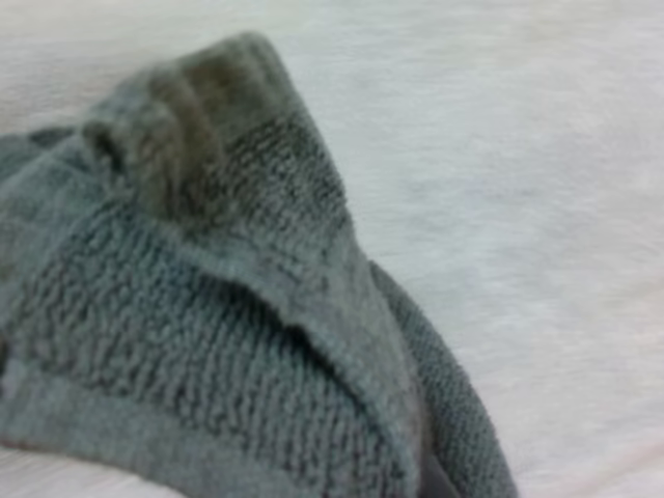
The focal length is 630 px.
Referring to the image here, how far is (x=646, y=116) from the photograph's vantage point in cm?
30.0

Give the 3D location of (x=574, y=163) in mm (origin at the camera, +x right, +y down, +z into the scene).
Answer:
(102, -43, 285)

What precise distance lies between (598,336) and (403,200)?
0.114 m

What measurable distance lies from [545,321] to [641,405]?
0.227 ft

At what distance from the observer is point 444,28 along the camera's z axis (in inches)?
10.27

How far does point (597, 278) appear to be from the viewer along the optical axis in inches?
11.41

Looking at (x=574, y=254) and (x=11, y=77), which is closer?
(x=11, y=77)

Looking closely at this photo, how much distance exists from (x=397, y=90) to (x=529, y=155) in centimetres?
6.7

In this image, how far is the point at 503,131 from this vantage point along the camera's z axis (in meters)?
0.272

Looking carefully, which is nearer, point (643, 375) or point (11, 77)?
point (11, 77)

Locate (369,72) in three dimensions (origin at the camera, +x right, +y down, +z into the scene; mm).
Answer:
(9, -74, 249)

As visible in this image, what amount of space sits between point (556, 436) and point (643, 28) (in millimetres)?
195

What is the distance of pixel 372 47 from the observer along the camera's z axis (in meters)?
0.249

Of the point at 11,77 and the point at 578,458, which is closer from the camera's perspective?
the point at 11,77

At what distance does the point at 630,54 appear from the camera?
298 millimetres

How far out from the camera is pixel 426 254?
259 millimetres

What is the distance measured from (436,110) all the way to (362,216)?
55 millimetres

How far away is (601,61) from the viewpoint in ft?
0.956

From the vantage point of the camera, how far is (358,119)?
248mm

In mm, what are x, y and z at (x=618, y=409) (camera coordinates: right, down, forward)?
(126, 69, 293)
